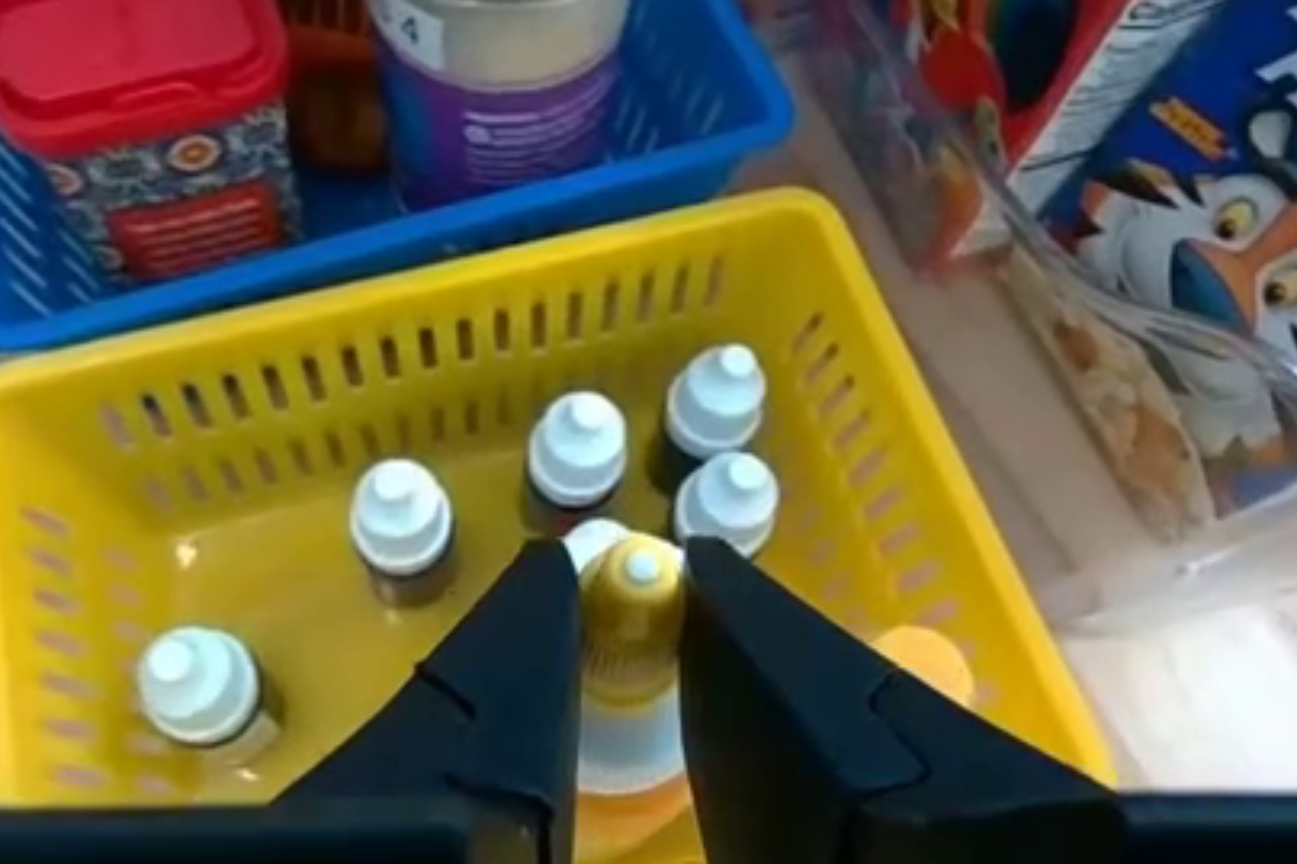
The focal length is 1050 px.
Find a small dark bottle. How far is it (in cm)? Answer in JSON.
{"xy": [399, 499], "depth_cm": 17.3}
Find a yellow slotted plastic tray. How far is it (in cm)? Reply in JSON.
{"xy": [162, 451], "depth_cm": 19.0}
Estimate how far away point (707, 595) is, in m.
0.090
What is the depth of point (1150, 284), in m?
0.203
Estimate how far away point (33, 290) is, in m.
0.183
